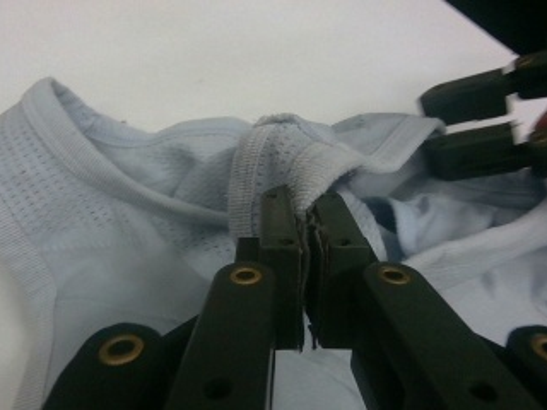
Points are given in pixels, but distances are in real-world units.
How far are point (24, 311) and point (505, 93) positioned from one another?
9.65 inches

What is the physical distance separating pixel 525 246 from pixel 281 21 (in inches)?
9.71

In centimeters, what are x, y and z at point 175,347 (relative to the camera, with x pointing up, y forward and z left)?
(-2.5, 6.3, 1.7)

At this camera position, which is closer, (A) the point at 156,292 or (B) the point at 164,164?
(A) the point at 156,292

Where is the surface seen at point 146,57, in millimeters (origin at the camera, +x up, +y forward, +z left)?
(102, 252, 88)

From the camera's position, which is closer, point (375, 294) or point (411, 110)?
point (375, 294)

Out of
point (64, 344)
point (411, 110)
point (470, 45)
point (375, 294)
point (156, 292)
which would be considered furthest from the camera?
point (470, 45)

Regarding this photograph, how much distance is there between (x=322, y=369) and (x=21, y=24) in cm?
27.9

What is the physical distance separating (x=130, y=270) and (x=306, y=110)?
16.6 cm

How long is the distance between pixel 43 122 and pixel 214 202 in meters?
0.077

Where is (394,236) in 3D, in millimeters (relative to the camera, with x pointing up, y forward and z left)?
(-16, 184, -59)

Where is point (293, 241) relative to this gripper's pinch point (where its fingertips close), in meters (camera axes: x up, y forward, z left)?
(-0.001, -0.030, 0.002)

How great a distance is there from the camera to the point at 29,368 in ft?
0.438

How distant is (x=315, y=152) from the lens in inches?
4.84

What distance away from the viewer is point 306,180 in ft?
0.373

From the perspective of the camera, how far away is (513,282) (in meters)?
0.210

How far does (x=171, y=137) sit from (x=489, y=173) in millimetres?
152

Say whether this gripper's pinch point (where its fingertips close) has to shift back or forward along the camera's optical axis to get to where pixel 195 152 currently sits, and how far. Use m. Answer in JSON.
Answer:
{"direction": "forward", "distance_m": 0.065}

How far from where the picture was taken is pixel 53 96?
15.2 centimetres

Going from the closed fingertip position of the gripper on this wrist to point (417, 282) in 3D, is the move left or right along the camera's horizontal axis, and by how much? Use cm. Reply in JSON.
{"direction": "right", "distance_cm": 2.1}

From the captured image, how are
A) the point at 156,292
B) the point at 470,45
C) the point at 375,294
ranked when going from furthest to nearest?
the point at 470,45
the point at 156,292
the point at 375,294

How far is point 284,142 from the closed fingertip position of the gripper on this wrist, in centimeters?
3.3

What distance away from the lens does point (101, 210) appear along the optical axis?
0.159 metres

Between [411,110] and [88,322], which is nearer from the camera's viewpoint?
[88,322]

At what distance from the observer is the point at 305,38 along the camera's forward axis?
308 mm

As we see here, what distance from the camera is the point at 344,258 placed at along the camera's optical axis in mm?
80

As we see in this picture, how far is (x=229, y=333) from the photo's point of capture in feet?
0.189
